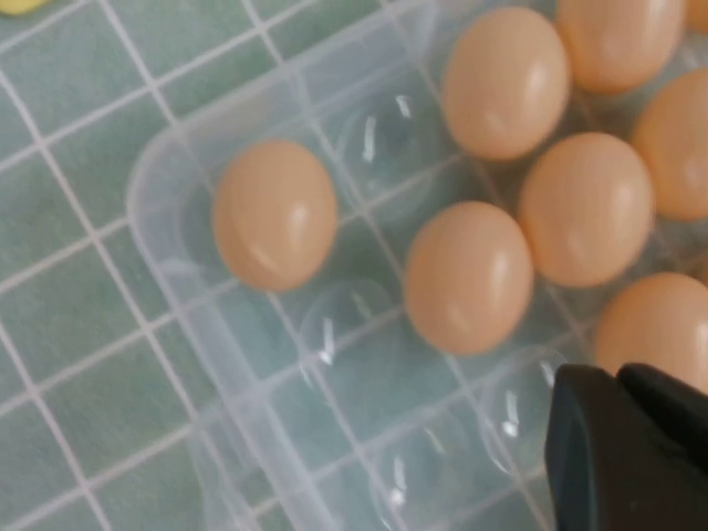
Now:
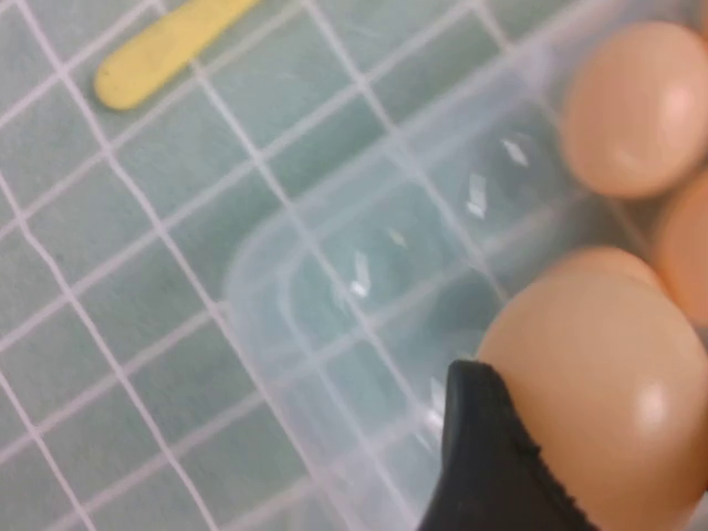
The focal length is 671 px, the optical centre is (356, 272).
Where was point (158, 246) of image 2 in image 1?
[38, 162]
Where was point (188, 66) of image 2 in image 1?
out of view
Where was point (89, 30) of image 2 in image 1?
out of view
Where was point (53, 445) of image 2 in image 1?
out of view
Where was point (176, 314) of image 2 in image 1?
[50, 236]
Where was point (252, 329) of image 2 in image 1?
[135, 257]
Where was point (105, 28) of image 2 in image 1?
out of view
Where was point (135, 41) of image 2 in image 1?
out of view
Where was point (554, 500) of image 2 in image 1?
on the gripper
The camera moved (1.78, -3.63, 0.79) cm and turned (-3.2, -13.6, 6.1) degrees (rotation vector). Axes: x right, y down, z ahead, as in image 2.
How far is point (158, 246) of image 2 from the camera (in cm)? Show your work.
In image 1: (38, 162)
Lens distortion: small
Corrected for the turn = (38, 162) rotated by (3.2, 13.6, -6.1) degrees = (203, 157)
Parallax in y = 157 - 246 = -89 px
Pixels from centre = 157 - 272 = -115 px
Depth = (focal length * move down - pixels from centre * move ahead) / parallax = (671 * (-3.63) - (-115) * 0.79) / (-89) = (-2435.73 - (-90.85)) / (-89) = -2344.88 / (-89) = 26.3 cm
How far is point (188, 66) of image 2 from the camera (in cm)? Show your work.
In image 1: out of view, so can't triangulate
Depth ~ 26.4 cm
